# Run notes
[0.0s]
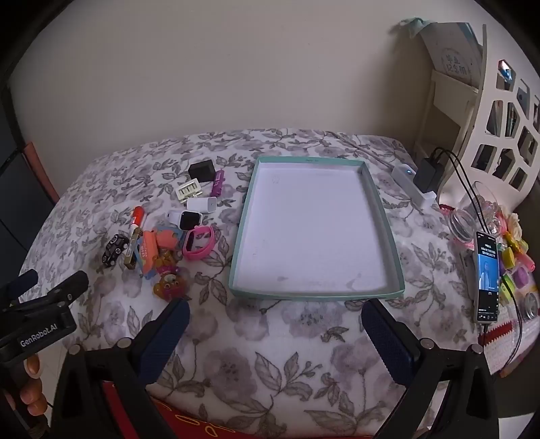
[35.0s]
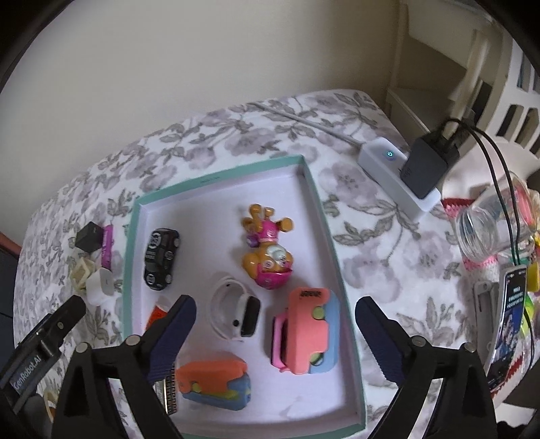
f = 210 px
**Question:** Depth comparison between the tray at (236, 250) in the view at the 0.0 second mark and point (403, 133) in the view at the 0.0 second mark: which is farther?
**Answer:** My answer is point (403, 133) in the view at the 0.0 second mark.

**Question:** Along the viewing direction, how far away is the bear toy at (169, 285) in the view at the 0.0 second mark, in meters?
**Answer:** Roughly 0.249 m from the viewpoint.

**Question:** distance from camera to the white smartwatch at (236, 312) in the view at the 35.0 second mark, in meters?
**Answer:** Depth: 0.161 m.

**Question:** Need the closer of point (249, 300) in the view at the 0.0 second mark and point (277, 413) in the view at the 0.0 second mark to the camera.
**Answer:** Point (277, 413) in the view at the 0.0 second mark is closer to the camera.

